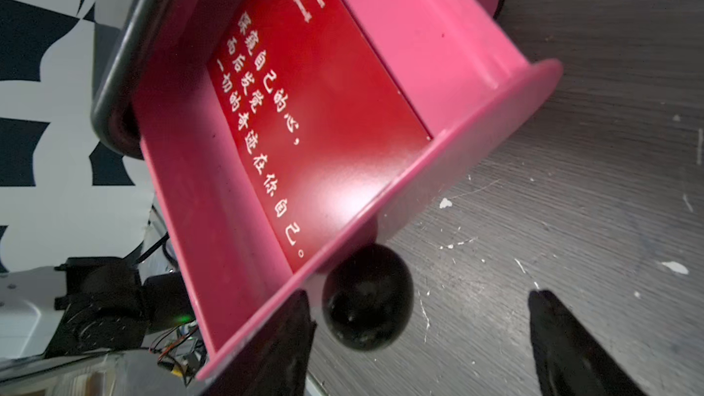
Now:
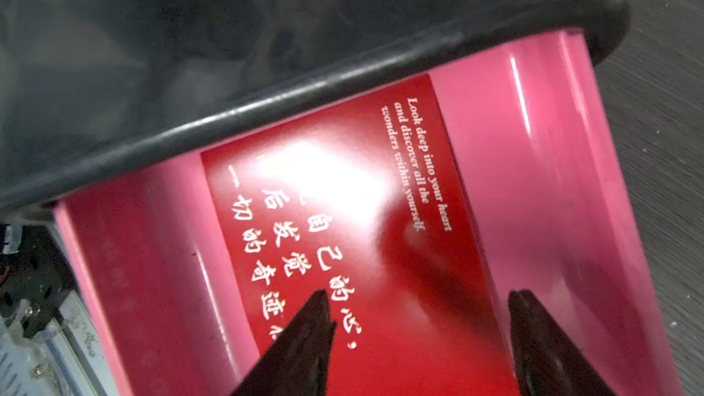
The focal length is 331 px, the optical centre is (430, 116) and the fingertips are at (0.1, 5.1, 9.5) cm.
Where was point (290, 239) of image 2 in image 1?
[250, 85]
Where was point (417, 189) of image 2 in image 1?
out of view
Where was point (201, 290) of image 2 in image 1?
[220, 160]
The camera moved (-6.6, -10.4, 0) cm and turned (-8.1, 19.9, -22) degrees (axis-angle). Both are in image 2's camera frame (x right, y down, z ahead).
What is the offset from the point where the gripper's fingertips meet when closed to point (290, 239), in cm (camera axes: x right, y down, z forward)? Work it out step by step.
Match in image 1: (250, 85)
Lens distortion: small
With the camera's turn undone = (250, 85) rotated by (8.1, -19.9, 22) degrees = (94, -98)
Shift in y = -98 - 239 = -337 px
Pixels from centre = -98 - 116 = -214 px
Depth = (focal length * move down - pixels from centre * move ahead) / shift = (331 * (-10.4) - (-214) * 0) / (-337) = (-3442.4 - 0) / (-337) = -3442.4 / (-337) = 10.2 cm
Right of the camera: about -4.3 cm
Down from the camera: about 3.6 cm
Offset = (right, down, depth) - fingertips = (-4.3, 3.6, 10.2) - (0.1, 5.1, 9.5) = (-4.4, -1.5, 0.7) cm
Is that point where the fingertips would close? maybe
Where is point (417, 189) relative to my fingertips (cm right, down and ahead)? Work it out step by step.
Match in image 1: out of view, so can't triangulate
Estimated depth: about 9.5 cm
Right of the camera = (x - centre x) * depth / focal length = (417 - 430) * 9.5 / 331 = -0.4 cm
Down from the camera = (y - centre y) * depth / focal length = (189 - 116) * 9.5 / 331 = 2.1 cm
Offset = (right, down, depth) - fingertips = (-0.4, 2.1, 9.5) - (0.1, 5.1, 9.5) = (-0.5, -3.0, 0.0) cm
Is that point where the fingertips would close? no
